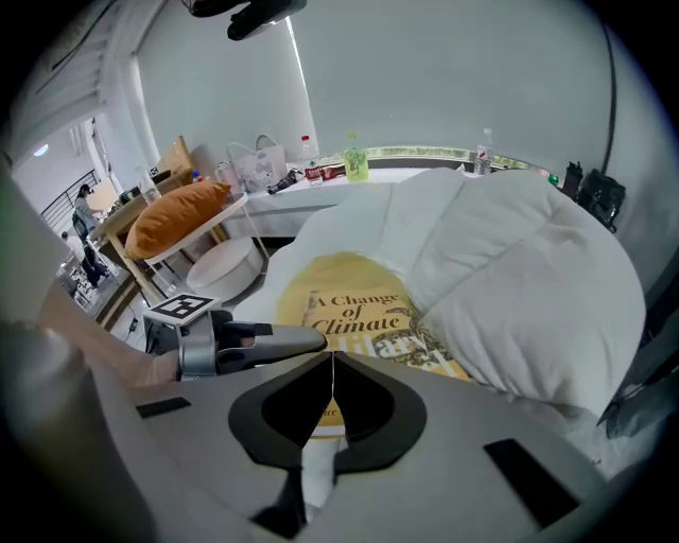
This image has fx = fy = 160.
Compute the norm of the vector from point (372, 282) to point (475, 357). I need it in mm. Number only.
300
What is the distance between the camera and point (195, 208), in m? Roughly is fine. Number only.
0.41
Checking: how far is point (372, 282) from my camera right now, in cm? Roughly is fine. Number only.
42
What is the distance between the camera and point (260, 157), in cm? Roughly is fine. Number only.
74
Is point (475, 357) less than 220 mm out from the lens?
yes
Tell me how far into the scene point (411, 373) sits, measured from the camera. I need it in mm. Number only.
72
